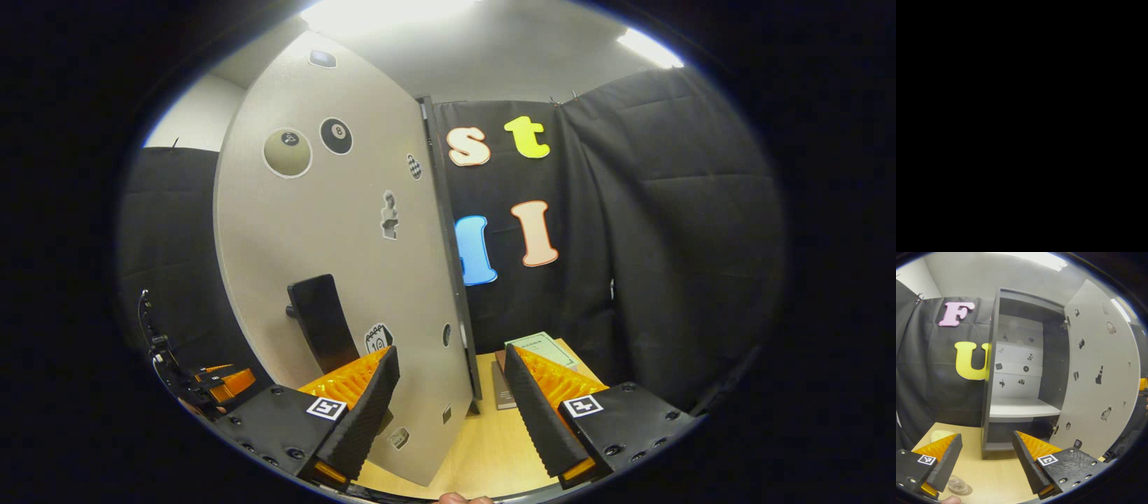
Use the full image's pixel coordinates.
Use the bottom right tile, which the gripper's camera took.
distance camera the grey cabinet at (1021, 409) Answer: 53.6 cm
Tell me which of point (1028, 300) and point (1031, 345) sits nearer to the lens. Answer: point (1028, 300)
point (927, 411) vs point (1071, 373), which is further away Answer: point (927, 411)
